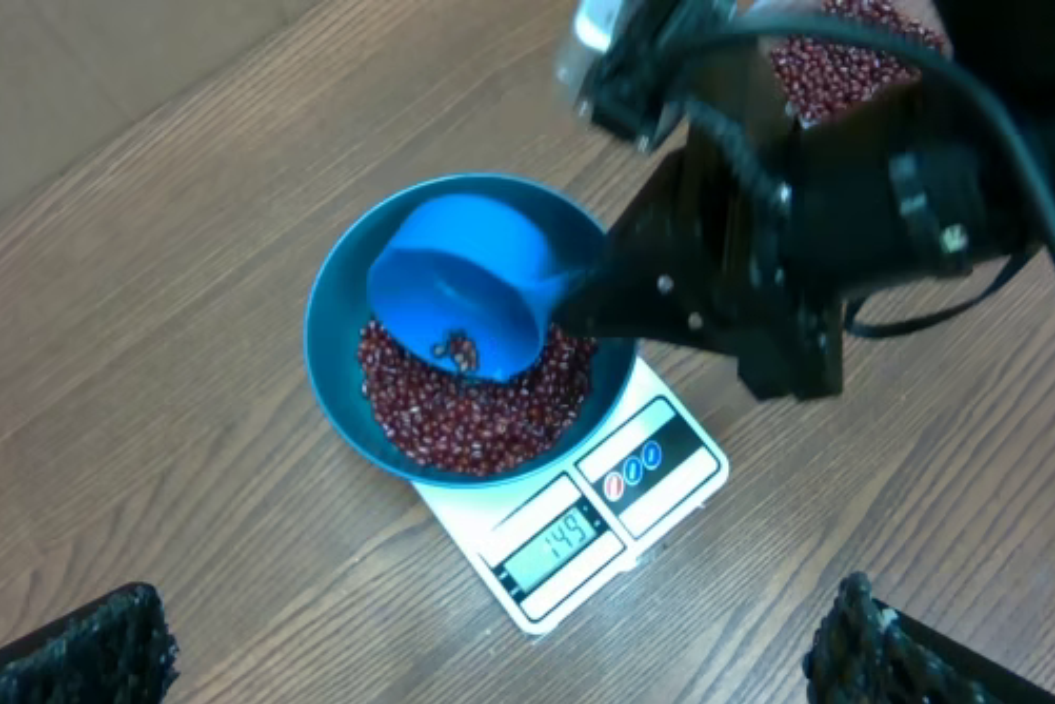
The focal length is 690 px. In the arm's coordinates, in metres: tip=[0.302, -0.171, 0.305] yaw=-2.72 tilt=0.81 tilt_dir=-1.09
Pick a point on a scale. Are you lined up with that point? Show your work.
Scale: pixel (554, 530)
Spot straight below the gripper: (531, 630)
Gap right in the picture ≈ 0.013 m
Gap up in the picture ≈ 0.054 m
Picture right, in the arm's axes = (cos(yaw), sin(yaw)) = (cos(-2.72), sin(-2.72)) = (-0.912, -0.409)
Picture up, in the arm's axes = (-sin(yaw), cos(yaw)) = (0.409, -0.912)
Move = gap right * picture right + gap up * picture up = 0.013 * (-0.912, -0.409) + 0.054 * (0.409, -0.912) = (0.010, -0.055) m
Goal = tip + move = (0.302, -0.171) + (0.010, -0.055) = (0.312, -0.226) m
Length of the move = sqrt(0.010^2 + (-0.055)^2) = 0.056 m
Lined up (within 0.02 m)? 0.056 >= 0.02, so no
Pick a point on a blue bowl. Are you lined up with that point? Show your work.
Blue bowl: pixel (340, 308)
Spot straight below the gripper: (531, 630)
Gap right in the picture ≈ -0.101 m
Gap up in the picture ≈ 0.161 m
Picture right, in the arm's axes = (cos(yaw), sin(yaw)) = (cos(-2.72), sin(-2.72)) = (-0.912, -0.409)
Picture up, in the arm's axes = (-sin(yaw), cos(yaw)) = (0.409, -0.912)
Move = gap right * picture right + gap up * picture up = -0.101 * (-0.912, -0.409) + 0.161 * (0.409, -0.912) = (0.158, -0.106) m
Goal = tip + move = (0.302, -0.171) + (0.158, -0.106) = (0.460, -0.277) m
Length of the move = sqrt(0.158^2 + (-0.106)^2) = 0.190 m
Lined up (within 0.02 m)? 0.190 >= 0.02, so no
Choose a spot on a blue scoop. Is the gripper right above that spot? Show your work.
Blue scoop: pixel (466, 277)
Spot straight below the gripper: (531, 630)
Gap right in the picture ≈ -0.026 m
Gap up in the picture ≈ 0.143 m
Picture right, in the arm's axes = (cos(yaw), sin(yaw)) = (cos(-2.72), sin(-2.72)) = (-0.912, -0.409)
Picture up, in the arm's axes = (-sin(yaw), cos(yaw)) = (0.409, -0.912)
Move = gap right * picture right + gap up * picture up = -0.026 * (-0.912, -0.409) + 0.143 * (0.409, -0.912) = (0.082, -0.120) m
Goal = tip + move = (0.302, -0.171) + (0.082, -0.120) = (0.384, -0.291) m
Length of the move = sqrt(0.082^2 + (-0.120)^2) = 0.145 m
Lined up (within 0.02 m)? 0.145 >= 0.02, so no
